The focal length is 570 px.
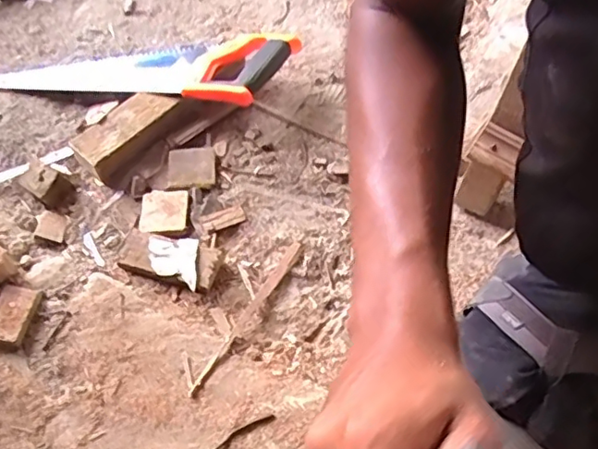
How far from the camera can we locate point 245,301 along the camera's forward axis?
2.093ft

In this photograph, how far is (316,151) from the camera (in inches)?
29.63

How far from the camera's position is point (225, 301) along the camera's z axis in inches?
24.91

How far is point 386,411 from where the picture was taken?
8.92 inches

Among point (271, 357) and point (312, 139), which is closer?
point (271, 357)

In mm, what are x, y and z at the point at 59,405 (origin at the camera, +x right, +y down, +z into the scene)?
(-239, 180, 543)

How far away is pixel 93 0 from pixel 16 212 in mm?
412

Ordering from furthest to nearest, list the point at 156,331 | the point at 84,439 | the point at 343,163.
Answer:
the point at 343,163 > the point at 156,331 > the point at 84,439

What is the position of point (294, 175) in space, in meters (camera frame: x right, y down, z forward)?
(-0.007, -0.061, 0.736)

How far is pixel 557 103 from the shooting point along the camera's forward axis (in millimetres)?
246

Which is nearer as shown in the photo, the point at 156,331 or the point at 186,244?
the point at 156,331

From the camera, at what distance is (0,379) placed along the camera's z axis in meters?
0.552

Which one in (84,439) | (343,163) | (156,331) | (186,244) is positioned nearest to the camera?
(84,439)

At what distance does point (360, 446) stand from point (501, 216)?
52.9 cm

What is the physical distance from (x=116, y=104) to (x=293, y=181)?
0.847 feet

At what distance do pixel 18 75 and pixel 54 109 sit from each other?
3.73 inches

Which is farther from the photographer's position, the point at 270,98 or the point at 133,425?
the point at 270,98

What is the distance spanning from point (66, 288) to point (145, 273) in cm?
8.9

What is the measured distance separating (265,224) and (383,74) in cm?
35.7

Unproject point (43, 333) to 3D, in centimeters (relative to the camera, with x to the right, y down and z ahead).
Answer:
(-27.1, 11.5, 58.4)

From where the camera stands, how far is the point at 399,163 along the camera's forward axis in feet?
1.111

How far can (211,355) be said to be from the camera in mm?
579

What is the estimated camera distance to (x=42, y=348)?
22.63 inches
